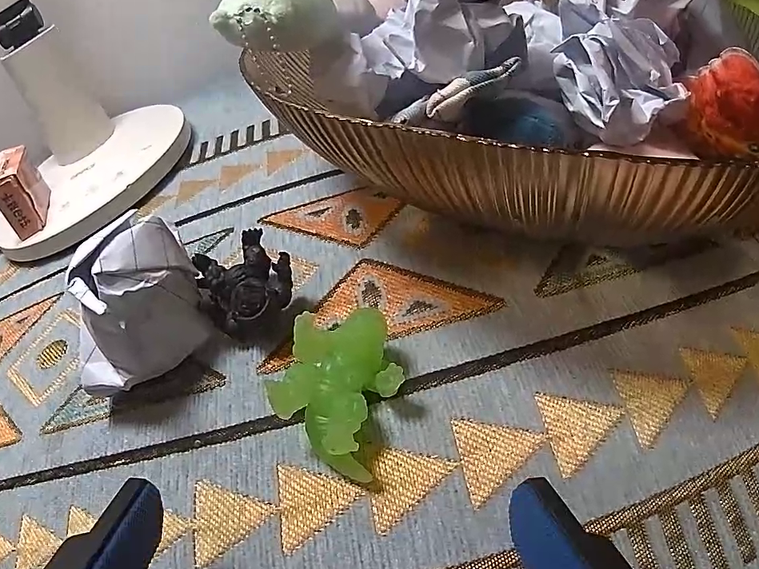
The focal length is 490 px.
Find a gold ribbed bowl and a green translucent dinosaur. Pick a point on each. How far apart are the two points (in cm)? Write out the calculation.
Gold ribbed bowl: pixel (552, 184), depth ≈ 10.0 cm
Green translucent dinosaur: pixel (340, 379), depth ≈ 14.0 cm
Gap in the image plane ≈ 6.7 cm
Depth gap = 14.0 - 10.0 = 4.0 cm
Straight-line distance = sqrt(gap in the image plane^2 + depth gap^2) = sqrt(6.7^2 + 4.0^2) = 7.8 cm
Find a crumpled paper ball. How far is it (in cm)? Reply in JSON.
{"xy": [136, 312], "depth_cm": 15.0}
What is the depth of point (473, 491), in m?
0.13
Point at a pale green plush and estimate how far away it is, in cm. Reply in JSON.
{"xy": [280, 12], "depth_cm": 14.9}
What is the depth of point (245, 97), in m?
0.32
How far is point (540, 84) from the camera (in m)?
0.15
